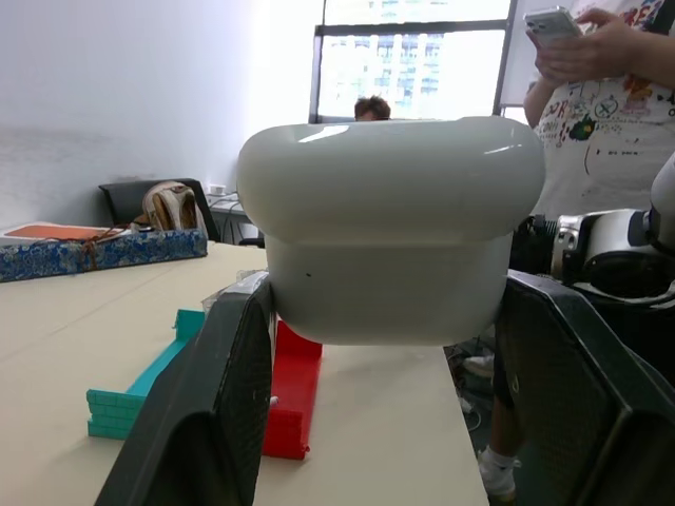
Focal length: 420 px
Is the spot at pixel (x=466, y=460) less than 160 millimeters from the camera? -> no
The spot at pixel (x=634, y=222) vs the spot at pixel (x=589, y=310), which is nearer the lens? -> spot at pixel (x=589, y=310)
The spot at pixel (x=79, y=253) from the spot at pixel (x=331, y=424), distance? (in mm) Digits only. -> 555
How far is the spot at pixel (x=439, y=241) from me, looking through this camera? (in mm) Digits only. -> 76
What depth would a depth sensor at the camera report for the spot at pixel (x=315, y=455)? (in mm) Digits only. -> 288
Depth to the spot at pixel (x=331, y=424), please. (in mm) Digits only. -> 324
